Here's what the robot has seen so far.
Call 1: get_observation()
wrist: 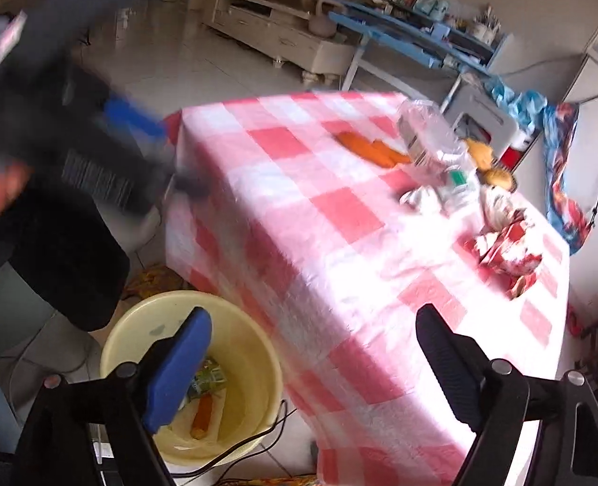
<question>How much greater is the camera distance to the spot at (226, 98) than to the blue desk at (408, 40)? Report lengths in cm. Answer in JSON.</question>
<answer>{"answer_cm": 29.0}</answer>
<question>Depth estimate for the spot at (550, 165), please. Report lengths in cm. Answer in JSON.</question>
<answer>{"answer_cm": 81.1}</answer>
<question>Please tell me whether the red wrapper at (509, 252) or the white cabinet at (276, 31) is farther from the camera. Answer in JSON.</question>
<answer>{"answer": "white cabinet"}</answer>
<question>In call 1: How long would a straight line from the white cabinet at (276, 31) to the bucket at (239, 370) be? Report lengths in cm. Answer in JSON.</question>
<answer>{"answer_cm": 184.5}</answer>
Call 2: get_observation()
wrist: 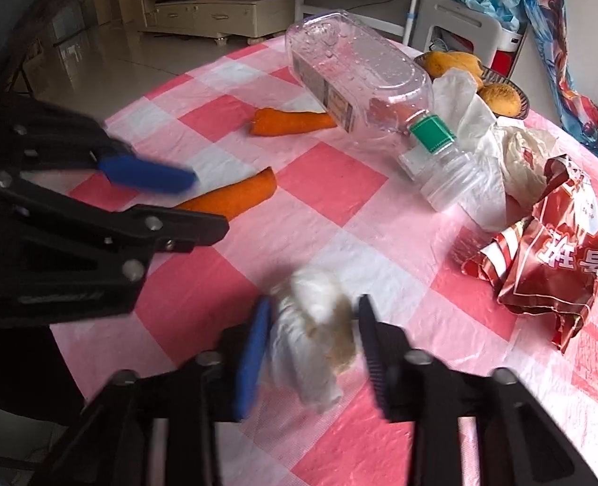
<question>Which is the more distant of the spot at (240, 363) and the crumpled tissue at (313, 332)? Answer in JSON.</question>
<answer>{"answer": "crumpled tissue at (313, 332)"}</answer>
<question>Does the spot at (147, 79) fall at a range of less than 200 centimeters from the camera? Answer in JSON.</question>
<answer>{"answer": true}</answer>
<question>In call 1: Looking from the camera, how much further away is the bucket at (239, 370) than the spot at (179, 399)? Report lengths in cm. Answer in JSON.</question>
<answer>{"answer_cm": 37.4}</answer>
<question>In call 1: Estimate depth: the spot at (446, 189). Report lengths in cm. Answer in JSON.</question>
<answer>{"answer_cm": 29.6}</answer>
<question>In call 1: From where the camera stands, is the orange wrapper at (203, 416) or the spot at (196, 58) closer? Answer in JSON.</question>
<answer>{"answer": "orange wrapper at (203, 416)"}</answer>
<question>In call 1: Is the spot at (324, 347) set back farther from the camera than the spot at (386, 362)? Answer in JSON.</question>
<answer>{"answer": true}</answer>
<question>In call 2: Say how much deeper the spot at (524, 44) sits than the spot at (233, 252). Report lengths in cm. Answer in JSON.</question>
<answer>{"answer_cm": 44.7}</answer>
